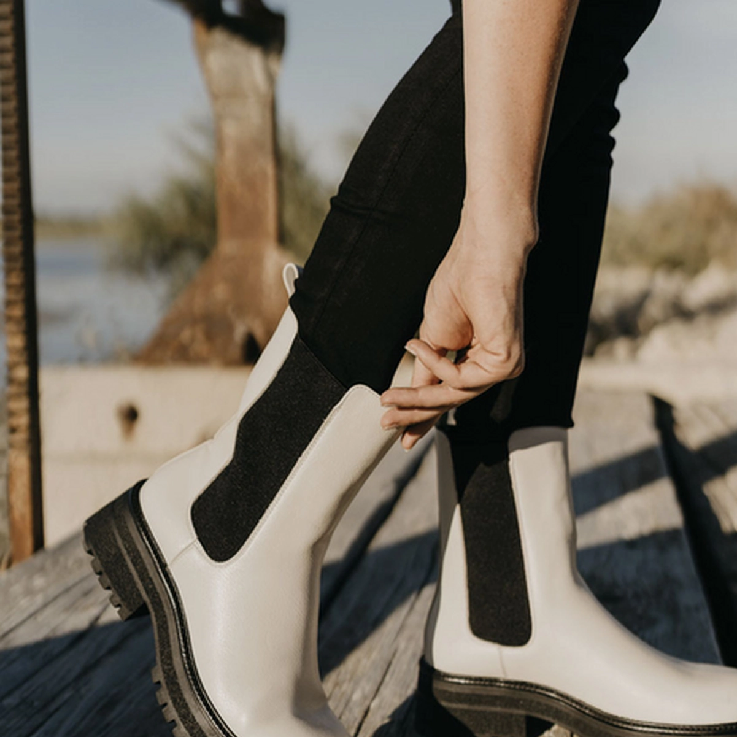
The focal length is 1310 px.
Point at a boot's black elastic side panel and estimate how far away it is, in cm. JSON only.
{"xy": [264, 452], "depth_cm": 90.8}
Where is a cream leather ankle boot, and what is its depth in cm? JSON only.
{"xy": [250, 579], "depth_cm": 91.3}
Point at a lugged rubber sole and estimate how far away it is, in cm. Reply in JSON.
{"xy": [588, 724], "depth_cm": 100.7}
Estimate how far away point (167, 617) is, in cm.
93.1
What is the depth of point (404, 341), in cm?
88.3
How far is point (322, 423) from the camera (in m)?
0.893
